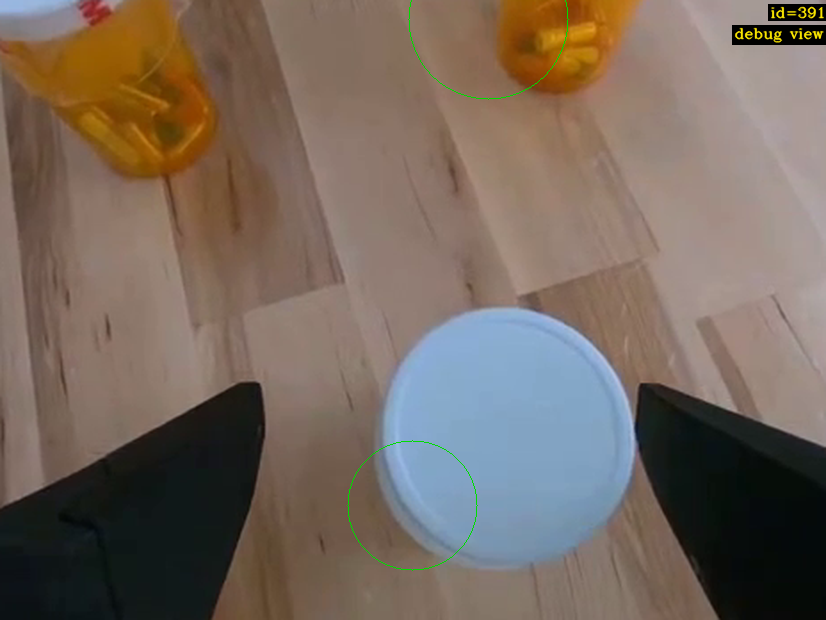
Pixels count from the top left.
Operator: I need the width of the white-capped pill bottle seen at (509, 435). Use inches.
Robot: Approximately 1.4 inches.
